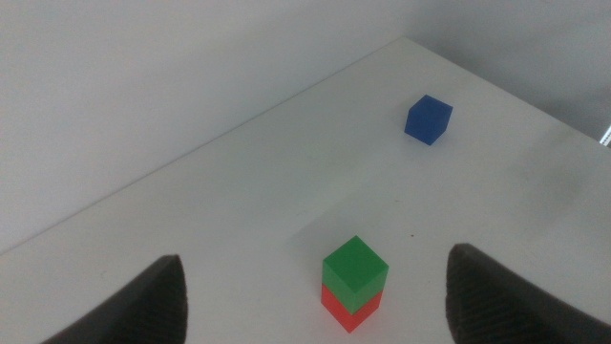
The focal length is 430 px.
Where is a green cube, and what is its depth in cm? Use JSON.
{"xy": [355, 268], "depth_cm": 43.8}
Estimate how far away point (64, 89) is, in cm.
51.5
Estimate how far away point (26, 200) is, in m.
0.569
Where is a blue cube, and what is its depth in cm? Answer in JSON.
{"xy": [430, 114], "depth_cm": 68.9}
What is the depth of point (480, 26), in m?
0.925
